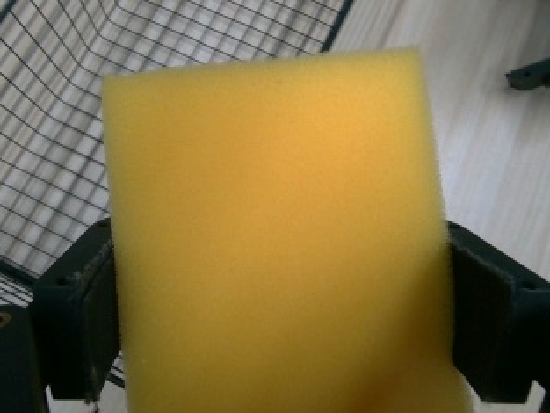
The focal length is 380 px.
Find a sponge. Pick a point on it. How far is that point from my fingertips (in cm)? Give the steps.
Where the fingertips would meet: at (271, 236), depth: about 11.4 cm
Sponge: at (275, 238), depth: about 7.6 cm
Ahead = object depth - fingertip depth = 7.6 - 11.4 = -3.8 cm
Right of the fingertips: about -0.2 cm
Down from the fingertips: about -0.2 cm
Straight-line distance = sqrt(ahead^2 + right^2 + down^2) = sqrt((-3.8)^2 + (-0.2)^2 + (-0.2)^2) = 3.8 cm
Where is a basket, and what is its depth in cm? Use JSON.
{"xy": [25, 150], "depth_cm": 24.3}
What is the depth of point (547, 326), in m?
0.065
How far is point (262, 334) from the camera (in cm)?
7.6
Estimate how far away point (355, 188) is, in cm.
7.7
